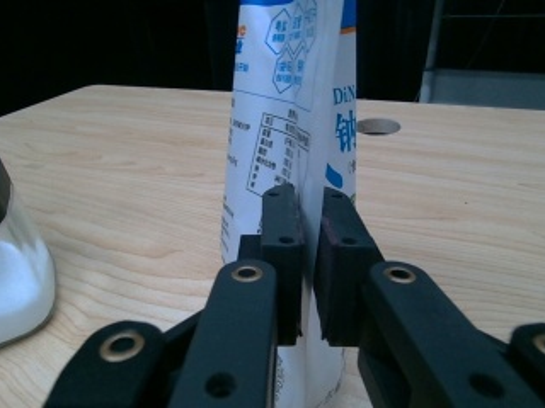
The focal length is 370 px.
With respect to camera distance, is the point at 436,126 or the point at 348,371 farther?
the point at 436,126

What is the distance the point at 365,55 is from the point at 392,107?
1.288 m

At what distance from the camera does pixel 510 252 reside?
8.71 inches

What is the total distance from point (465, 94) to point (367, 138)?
4.542 feet

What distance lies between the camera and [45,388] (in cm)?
17.1

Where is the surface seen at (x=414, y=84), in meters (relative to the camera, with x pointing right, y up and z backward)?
(0.613, 0.519, -1.586)

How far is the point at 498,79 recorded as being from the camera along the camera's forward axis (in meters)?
1.436

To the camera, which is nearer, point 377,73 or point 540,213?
point 540,213

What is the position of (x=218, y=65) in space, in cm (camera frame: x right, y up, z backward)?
(-21.6, 55.9, -147.4)

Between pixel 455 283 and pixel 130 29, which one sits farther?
pixel 130 29

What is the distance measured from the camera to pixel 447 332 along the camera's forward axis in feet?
0.183

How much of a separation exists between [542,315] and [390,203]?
11.8 centimetres

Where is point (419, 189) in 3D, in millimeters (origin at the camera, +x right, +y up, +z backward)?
(115, 11, -287)

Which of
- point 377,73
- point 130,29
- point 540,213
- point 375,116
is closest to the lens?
point 540,213

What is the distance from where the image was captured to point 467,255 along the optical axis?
0.222 m

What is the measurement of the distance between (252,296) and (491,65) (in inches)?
66.97

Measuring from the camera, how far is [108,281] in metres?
0.229

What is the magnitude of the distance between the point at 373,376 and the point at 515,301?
0.537ft

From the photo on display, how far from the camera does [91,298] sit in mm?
217

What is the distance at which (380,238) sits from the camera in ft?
0.792

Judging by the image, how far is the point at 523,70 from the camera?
1388mm

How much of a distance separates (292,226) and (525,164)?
307mm

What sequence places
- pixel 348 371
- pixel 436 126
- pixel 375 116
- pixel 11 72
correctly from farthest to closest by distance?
pixel 11 72, pixel 375 116, pixel 436 126, pixel 348 371
